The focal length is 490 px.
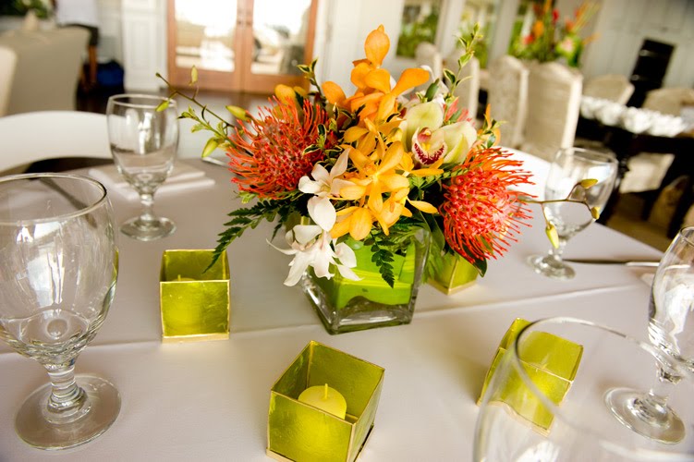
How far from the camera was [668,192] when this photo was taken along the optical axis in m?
3.30

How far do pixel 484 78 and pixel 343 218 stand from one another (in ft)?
14.4

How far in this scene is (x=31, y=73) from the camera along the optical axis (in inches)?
98.4

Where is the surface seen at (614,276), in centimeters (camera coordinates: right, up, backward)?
(47, -8, -86)

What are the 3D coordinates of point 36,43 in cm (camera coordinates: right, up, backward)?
(-158, 95, -251)

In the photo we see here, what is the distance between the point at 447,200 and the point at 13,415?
1.49ft

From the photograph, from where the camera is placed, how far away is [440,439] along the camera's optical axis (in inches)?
18.3

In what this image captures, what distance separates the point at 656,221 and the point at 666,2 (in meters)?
4.86

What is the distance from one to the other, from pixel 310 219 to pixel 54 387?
11.8 inches

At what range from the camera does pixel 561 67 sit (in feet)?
9.10

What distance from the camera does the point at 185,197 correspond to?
943 mm

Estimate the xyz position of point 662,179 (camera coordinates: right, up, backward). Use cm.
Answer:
(205, 33, -321)

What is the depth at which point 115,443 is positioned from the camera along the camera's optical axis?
1.37 feet

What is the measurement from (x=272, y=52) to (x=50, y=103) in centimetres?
351

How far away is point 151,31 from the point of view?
5.38 metres

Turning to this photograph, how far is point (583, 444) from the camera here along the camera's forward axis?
222 mm

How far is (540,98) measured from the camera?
2947mm

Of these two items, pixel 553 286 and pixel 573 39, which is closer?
pixel 553 286

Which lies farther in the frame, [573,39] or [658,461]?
[573,39]

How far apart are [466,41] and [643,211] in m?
3.42

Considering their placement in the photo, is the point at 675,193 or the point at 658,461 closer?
the point at 658,461

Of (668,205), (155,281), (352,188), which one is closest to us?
(352,188)

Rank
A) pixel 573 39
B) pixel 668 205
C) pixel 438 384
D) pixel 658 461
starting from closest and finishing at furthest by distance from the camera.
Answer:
pixel 658 461 → pixel 438 384 → pixel 668 205 → pixel 573 39
